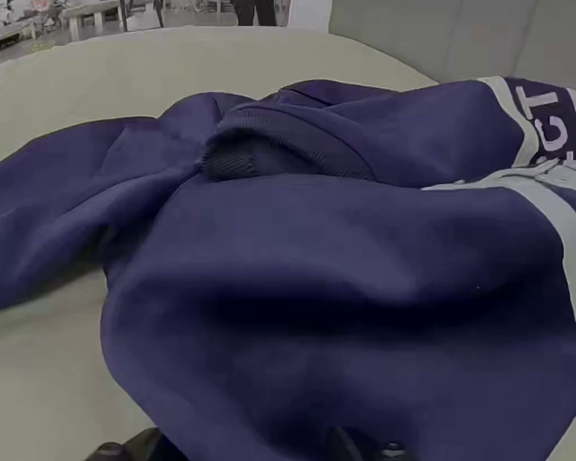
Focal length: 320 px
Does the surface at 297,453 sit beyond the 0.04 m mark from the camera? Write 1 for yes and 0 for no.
1

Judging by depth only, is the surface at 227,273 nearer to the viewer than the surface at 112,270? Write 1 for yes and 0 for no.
1

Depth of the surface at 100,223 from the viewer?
0.132 m

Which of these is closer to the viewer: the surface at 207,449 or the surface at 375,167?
the surface at 207,449

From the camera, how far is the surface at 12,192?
0.152 m

